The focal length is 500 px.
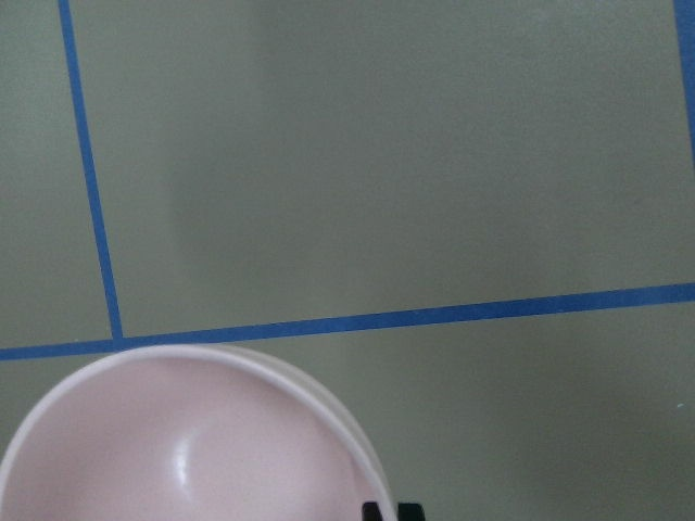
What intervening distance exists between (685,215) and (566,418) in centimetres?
13.1

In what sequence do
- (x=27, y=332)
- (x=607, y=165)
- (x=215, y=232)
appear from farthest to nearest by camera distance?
1. (x=27, y=332)
2. (x=215, y=232)
3. (x=607, y=165)

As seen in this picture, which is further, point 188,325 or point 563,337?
point 188,325

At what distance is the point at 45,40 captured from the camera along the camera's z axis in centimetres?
38.2

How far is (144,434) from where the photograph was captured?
19.2 cm

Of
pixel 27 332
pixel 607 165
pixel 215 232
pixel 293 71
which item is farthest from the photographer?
pixel 27 332

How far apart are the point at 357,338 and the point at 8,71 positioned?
347 mm

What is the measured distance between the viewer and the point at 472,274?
0.303m

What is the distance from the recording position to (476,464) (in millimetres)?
310

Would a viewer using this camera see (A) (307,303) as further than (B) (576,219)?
Yes

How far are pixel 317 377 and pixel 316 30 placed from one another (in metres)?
0.226

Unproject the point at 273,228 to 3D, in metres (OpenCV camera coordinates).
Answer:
(-0.050, -0.020, 0.338)

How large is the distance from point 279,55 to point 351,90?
0.182ft

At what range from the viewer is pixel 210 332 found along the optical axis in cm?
35.6

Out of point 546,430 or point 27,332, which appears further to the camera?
point 27,332

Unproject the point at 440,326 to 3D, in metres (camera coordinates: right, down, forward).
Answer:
(0.057, 0.042, 0.310)

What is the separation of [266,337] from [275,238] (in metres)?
0.068

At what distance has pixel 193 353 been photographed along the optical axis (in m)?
0.181

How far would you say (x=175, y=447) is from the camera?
19.6 cm

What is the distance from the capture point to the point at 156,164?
1.183 feet

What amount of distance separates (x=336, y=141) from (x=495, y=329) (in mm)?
154

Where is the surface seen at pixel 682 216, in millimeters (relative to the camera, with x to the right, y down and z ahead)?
(181, -23, 270)

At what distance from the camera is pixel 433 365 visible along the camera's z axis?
12.33 inches
